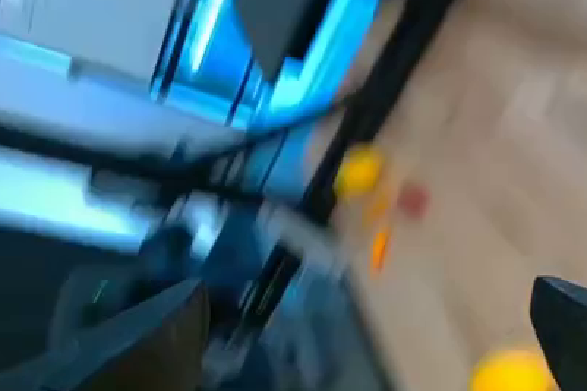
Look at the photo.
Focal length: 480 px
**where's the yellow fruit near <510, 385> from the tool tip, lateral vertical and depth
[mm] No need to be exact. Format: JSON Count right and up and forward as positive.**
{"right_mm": 120, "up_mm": -187, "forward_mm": 193}

